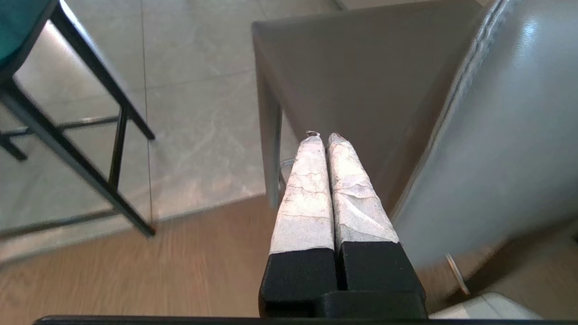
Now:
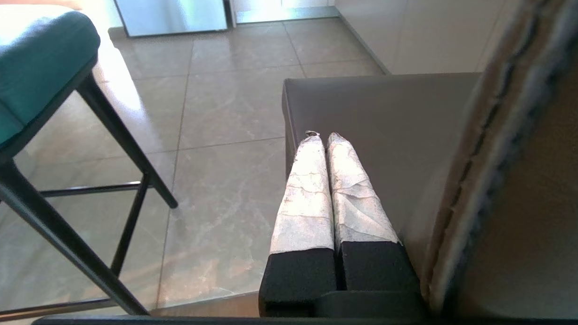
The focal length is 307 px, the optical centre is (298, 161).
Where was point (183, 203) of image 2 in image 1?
[160, 135]
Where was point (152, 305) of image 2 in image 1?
[148, 218]
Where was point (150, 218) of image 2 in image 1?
[131, 151]
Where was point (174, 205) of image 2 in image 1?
[152, 138]
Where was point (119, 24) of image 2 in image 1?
out of view
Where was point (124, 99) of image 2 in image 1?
hidden
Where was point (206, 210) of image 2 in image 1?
[183, 140]
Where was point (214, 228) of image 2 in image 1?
[193, 154]
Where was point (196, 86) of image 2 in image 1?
[152, 27]
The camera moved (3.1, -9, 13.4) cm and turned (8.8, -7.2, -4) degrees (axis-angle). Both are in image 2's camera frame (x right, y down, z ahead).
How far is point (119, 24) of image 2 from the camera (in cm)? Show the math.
Match in image 1: out of view, so can't triangulate
Estimated depth: about 194.8 cm
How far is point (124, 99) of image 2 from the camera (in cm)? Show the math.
Match in image 1: hidden, so can't triangulate
Estimated depth: about 148.8 cm
